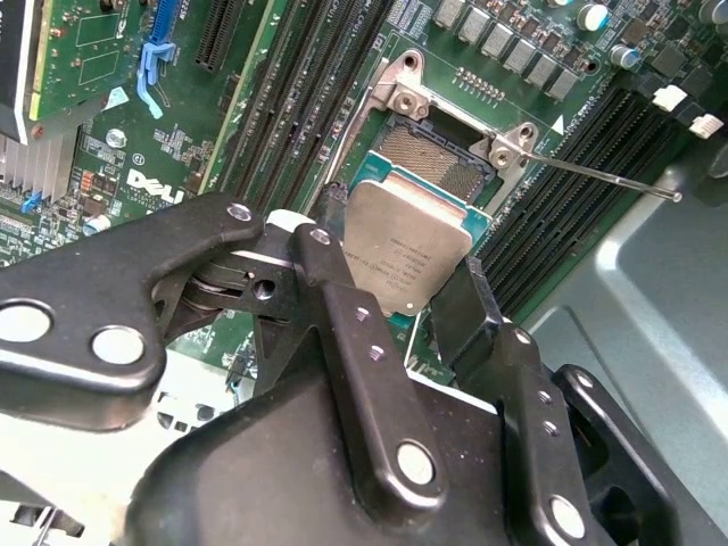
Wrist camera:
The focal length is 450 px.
Query: In terms of distance from the camera, does the open square socket at (438, 149) exceed the cpu at (412, 254)? Answer yes or no.
Result: Yes
Query: Looking at this photo, what's the depth of the spot at (494, 148)?
Result: 182 mm
Query: How far is the spot at (145, 275) from where the picture was taken?
Result: 72 mm
Query: What's the distance from my viewpoint to the spot at (671, 265)?
Result: 178 mm
Query: how far between the open square socket at (438, 149) and the spot at (145, 275)
Result: 140 mm
Query: Tell me how far into the scene the spot at (173, 320) sits, measured from the camera.
Result: 98 mm
